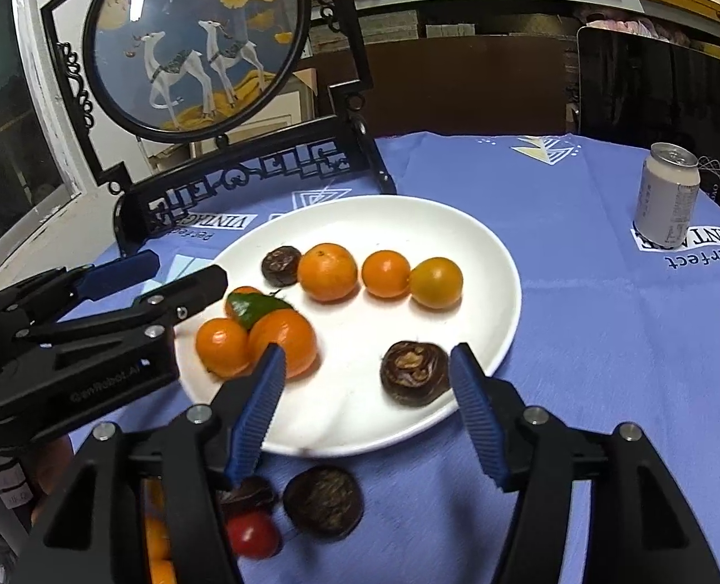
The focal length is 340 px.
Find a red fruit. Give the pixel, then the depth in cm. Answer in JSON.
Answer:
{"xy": [252, 534], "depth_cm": 13.4}

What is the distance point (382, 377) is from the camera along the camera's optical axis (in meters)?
0.191

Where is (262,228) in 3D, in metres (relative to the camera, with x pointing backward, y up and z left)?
(-0.323, 0.062, 0.096)

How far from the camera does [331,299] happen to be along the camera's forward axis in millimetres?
272

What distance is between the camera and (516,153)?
41.5 centimetres

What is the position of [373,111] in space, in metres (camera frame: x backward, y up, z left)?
(-1.015, 0.591, -0.043)

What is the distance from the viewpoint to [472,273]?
25.1cm

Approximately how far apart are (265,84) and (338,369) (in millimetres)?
335

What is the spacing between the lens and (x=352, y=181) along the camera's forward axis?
0.441 metres

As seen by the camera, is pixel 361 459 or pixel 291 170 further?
pixel 291 170

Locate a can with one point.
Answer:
[668,194]

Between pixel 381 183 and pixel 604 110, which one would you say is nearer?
pixel 381 183

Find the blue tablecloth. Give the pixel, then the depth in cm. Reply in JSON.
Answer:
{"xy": [617, 380], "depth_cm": 16.9}

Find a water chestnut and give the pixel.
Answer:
(414, 372)

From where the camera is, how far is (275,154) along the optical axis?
0.404m

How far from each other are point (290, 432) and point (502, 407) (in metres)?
0.140

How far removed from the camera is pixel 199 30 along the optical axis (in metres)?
0.279

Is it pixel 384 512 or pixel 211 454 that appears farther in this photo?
pixel 384 512

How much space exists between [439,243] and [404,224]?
0.042 meters

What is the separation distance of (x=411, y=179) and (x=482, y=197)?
0.330 feet

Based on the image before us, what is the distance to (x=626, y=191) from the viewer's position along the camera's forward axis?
0.997 feet
